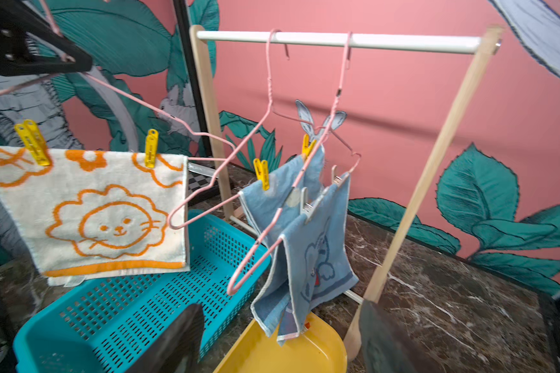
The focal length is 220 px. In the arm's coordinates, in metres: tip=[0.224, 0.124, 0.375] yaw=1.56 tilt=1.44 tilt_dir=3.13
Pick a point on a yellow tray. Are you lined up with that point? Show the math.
Yellow tray: pixel (314, 354)
Where the gripper would land if lowered straight down: below the picture
Gap right in the picture ≈ 0.073 m
Gap up in the picture ≈ 0.119 m
Picture right, in the arm's axes = (cos(yaw), sin(yaw)) = (cos(1.56), sin(1.56)) = (0.011, 1.000)
Picture up, in the arm's axes = (-sin(yaw), cos(yaw)) = (-1.000, 0.011)
Move = gap right × picture right + gap up × picture up = 0.073 × (0.011, 1.000) + 0.119 × (-1.000, 0.011) = (-0.118, 0.074) m
Target = tip + move = (0.224, 0.124) + (-0.118, 0.074) = (0.106, 0.198) m
Distance to move = √((-0.118)² + 0.074²) = 0.139 m
Lined up (within 0.02 m)? 0.139 ≥ 0.02, so no
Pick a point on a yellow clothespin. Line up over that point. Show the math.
Yellow clothespin: pixel (260, 166)
Where the gripper would land if lowered straight down: below the picture
Gap right in the picture ≈ -0.032 m
Gap up in the picture ≈ 0.289 m
Picture right, in the arm's axes = (cos(yaw), sin(yaw)) = (cos(1.56), sin(1.56)) = (0.011, 1.000)
Picture up, in the arm's axes = (-sin(yaw), cos(yaw)) = (-1.000, 0.011)
Move = gap right × picture right + gap up × picture up = -0.032 × (0.011, 1.000) + 0.289 × (-1.000, 0.011) = (-0.289, -0.029) m
Target = tip + move = (0.224, 0.124) + (-0.289, -0.029) = (-0.065, 0.095) m
Distance to move = √((-0.289)² + (-0.029)²) = 0.290 m
Lined up already (within 0.02 m)? 0.290 ≥ 0.02, so no
